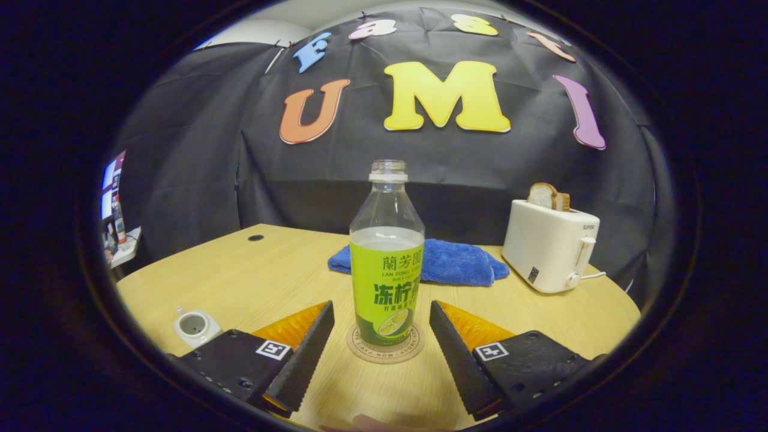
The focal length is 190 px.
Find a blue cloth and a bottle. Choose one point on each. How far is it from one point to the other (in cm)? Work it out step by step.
Blue cloth: pixel (457, 264), depth ≈ 35.2 cm
Bottle: pixel (387, 227), depth ≈ 14.1 cm
Difference in the image plane ≈ 16.7 cm
Depth difference = 35.2 − 14.1 = 21.1 cm
Straight-line distance = √(difference in the image plane² + depth difference²) = √(16.7² + 21.1²) = 26.9 cm
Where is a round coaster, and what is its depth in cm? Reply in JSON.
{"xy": [377, 354], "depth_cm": 16.4}
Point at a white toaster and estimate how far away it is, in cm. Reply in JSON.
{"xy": [550, 234], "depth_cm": 23.7}
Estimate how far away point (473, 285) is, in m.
0.310
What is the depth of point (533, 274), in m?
0.269
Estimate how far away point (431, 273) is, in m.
0.335
